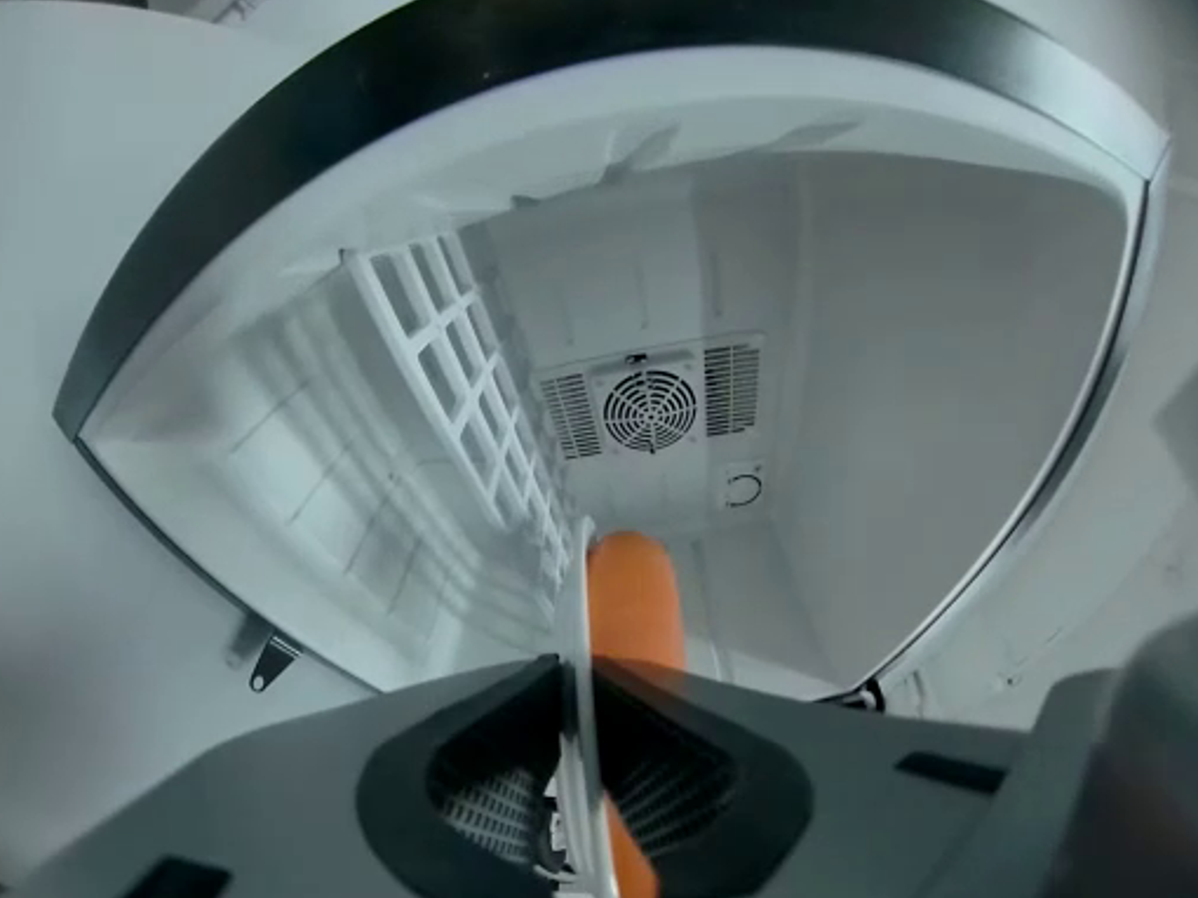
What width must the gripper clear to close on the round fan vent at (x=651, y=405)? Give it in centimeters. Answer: Around 7.9 centimeters
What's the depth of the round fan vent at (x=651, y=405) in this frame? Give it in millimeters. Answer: Around 297 millimeters
